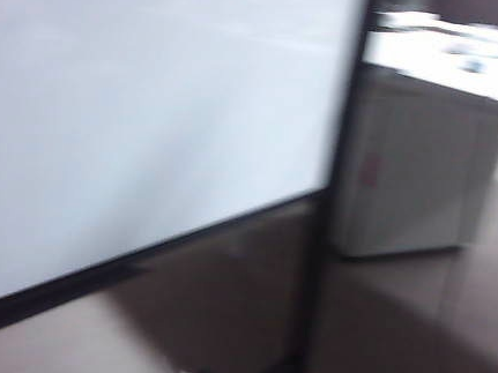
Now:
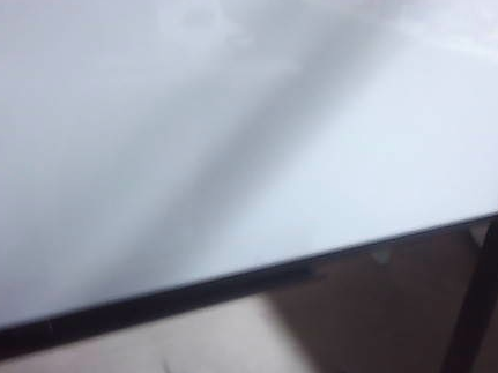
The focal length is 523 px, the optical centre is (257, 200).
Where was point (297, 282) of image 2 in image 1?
[123, 278]
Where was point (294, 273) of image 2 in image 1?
[118, 269]
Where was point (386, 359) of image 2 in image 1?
[247, 345]
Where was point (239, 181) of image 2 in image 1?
[39, 178]
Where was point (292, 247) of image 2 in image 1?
[114, 243]
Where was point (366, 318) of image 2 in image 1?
[226, 308]
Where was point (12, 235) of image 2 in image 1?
out of view
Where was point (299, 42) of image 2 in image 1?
[85, 25]
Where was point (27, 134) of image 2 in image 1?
out of view
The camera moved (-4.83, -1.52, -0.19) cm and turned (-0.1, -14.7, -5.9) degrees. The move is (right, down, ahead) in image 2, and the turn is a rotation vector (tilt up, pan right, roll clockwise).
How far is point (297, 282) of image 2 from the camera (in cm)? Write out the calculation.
In image 1: (123, 278)
Lens distortion: small
Corrected for the turn = (123, 278) rotated by (0.1, 14.7, 5.9) degrees = (253, 268)
Disparity in x = 253 - 297 = -44 px
Pixels from centre = 253 - 257 = -4 px
Depth = (focal length * move right - pixels from centre * move ahead) / disparity = (523 * (-4.83) - (-4) * (-0.19)) / (-44) = (-2526.09 - 0.76) / (-44) = -2526.85 / (-44) = 57.4 cm
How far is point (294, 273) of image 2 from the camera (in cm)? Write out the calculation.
In image 1: (118, 269)
Lens distortion: small
Corrected for the turn = (118, 269) rotated by (0.1, 14.7, 5.9) degrees = (249, 258)
Disparity in x = 249 - 294 = -45 px
Pixels from centre = 249 - 257 = -8 px
Depth = (focal length * move right - pixels from centre * move ahead) / disparity = (523 * (-4.83) - (-8) * (-0.19)) / (-45) = (-2526.09 - 1.52) / (-45) = -2527.61 / (-45) = 56.2 cm
